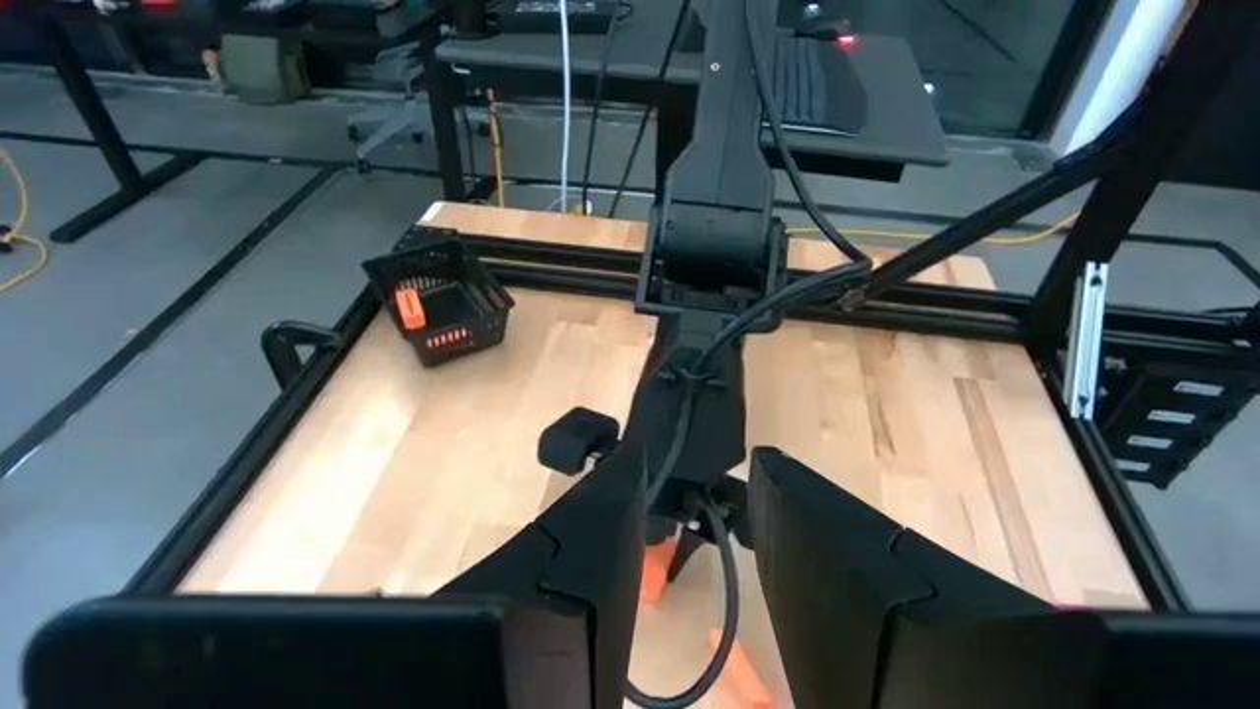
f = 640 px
<question>Where in the image can you see a dark basket? Answer "null" if you can't see it.</question>
<answer>x=436, y=308</answer>
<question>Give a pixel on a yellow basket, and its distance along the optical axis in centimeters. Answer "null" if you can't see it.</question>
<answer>null</answer>
